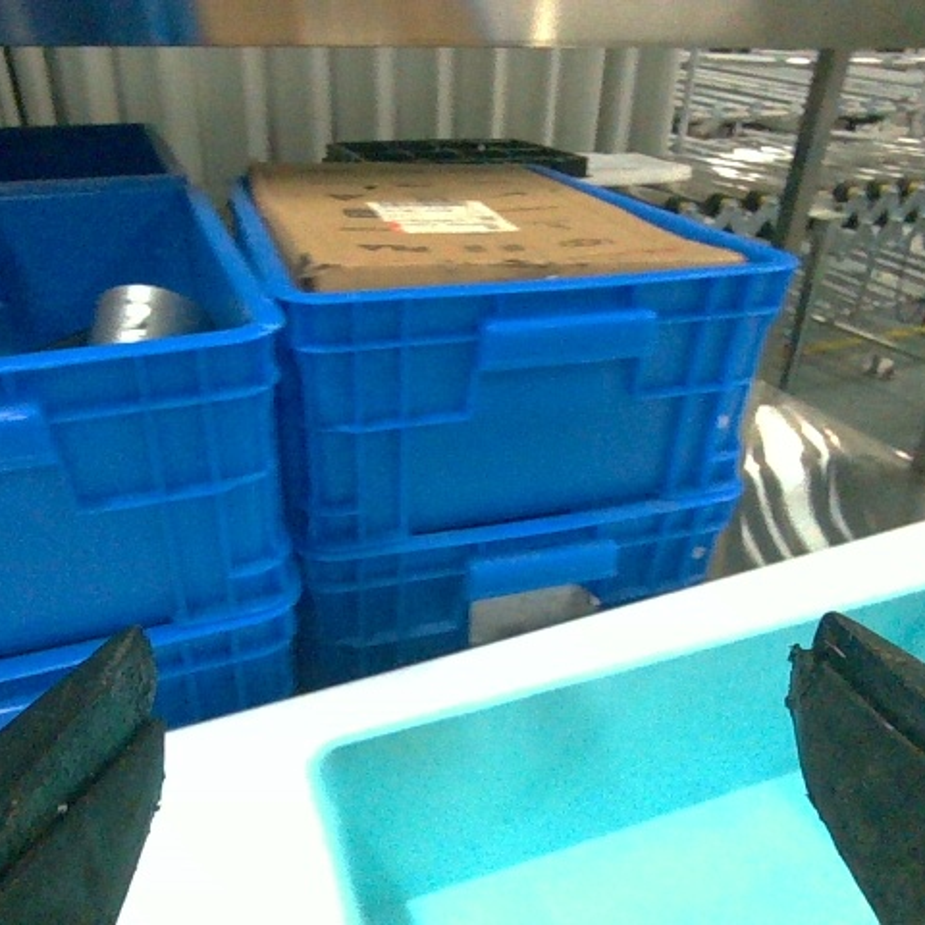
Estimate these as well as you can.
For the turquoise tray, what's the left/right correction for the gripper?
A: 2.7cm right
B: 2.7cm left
B: 2.7cm left
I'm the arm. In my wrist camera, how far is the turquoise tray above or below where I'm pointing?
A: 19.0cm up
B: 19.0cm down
B: 19.0cm down
